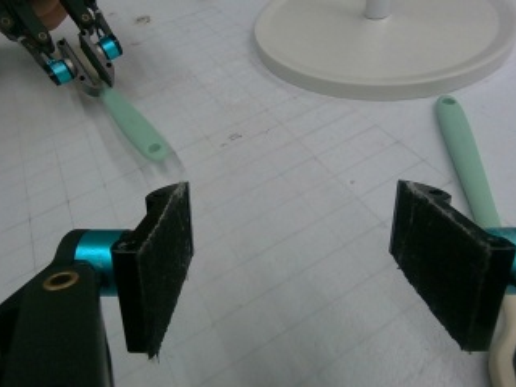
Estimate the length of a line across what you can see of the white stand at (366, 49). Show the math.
True size ~ 17.6 cm
Opposite edges: (258, 49), (510, 49)
Apparent size = 510 - 258 = 252 px
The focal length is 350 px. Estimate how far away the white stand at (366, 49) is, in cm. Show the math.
Distance from the camera = focal length * true size / apparent size = 350 * 17.6 / 252 = 24.4 cm
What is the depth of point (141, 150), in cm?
22.5
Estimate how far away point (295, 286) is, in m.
0.158
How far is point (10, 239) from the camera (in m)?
0.201
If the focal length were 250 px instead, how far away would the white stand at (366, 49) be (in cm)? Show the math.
Distance from the camera = focal length * true size / apparent size = 250 * 17.6 / 252 = 17.5 cm
